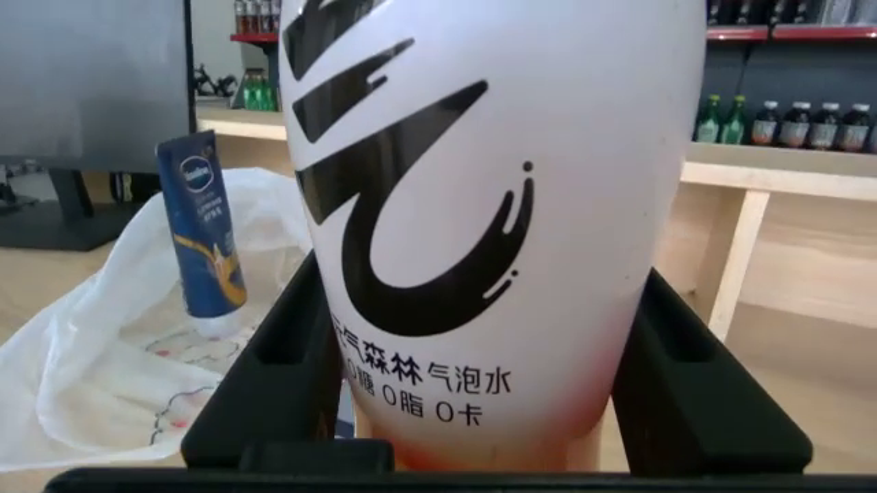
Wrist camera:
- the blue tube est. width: 5.7 cm
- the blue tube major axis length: 19.2 cm
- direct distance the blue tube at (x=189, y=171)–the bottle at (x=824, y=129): 183.7 cm
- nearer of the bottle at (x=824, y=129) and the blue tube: the blue tube
